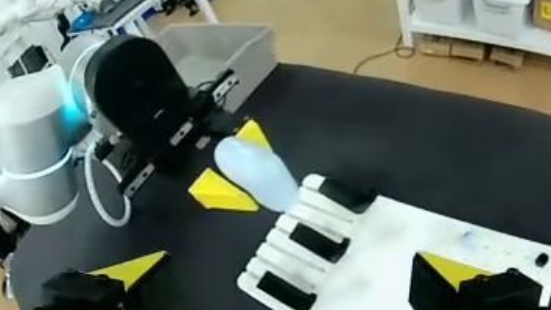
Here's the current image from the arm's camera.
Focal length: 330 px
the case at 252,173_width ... 2.8 centimeters
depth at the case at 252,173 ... 18.2 centimeters
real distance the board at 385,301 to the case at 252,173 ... 18.5 centimeters
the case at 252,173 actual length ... 5.4 centimeters
